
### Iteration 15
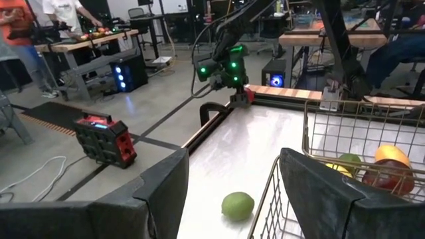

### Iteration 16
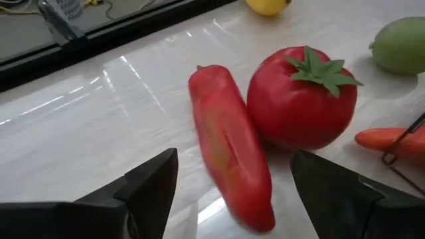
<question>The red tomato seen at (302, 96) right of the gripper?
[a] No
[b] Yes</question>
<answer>b</answer>
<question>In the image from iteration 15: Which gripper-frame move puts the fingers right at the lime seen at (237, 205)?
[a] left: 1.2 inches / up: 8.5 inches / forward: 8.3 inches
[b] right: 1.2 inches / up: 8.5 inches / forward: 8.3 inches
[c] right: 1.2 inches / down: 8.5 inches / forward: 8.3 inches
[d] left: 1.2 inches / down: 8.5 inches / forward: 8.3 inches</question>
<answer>c</answer>
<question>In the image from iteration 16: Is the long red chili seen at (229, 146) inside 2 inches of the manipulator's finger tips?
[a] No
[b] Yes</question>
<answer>b</answer>
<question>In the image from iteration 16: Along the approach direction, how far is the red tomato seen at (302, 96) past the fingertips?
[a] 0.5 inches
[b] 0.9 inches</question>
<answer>b</answer>
